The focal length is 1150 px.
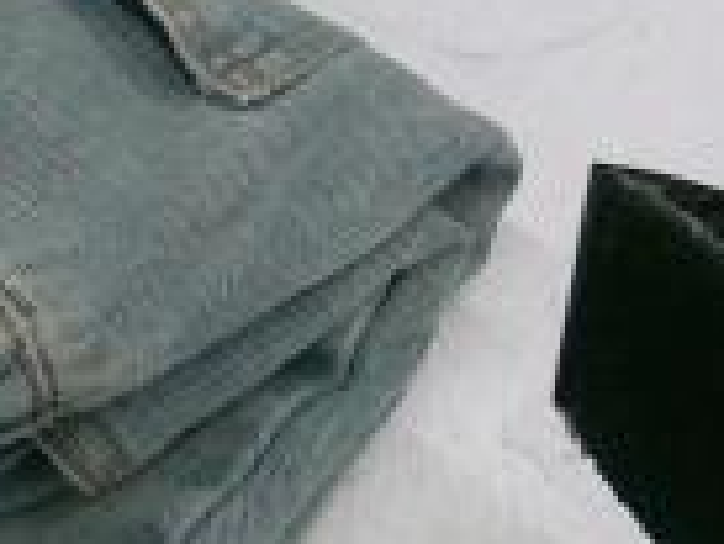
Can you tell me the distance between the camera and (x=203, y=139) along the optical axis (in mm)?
191

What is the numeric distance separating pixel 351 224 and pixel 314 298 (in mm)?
13

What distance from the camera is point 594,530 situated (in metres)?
0.20

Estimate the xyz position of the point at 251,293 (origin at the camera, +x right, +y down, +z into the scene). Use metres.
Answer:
(-0.017, 0.003, 0.173)

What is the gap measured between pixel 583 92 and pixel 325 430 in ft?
0.39

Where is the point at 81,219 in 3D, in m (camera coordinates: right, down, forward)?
(-0.043, -0.008, 0.175)

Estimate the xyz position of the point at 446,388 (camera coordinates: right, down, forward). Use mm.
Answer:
(14, 21, 219)

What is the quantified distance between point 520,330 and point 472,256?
20 mm

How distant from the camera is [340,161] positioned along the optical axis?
7.54 inches

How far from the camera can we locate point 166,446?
189 mm

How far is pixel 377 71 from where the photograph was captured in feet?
0.69

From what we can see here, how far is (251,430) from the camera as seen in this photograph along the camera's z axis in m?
0.19

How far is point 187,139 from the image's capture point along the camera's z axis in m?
0.19

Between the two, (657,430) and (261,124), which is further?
(261,124)

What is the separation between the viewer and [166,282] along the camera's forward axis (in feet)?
0.54

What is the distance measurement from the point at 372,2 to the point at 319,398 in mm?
130

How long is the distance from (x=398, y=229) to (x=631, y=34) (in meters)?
0.12

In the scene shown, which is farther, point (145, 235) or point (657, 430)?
point (145, 235)

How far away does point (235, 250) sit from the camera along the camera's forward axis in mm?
174

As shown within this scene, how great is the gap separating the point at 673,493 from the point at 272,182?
3.80 inches
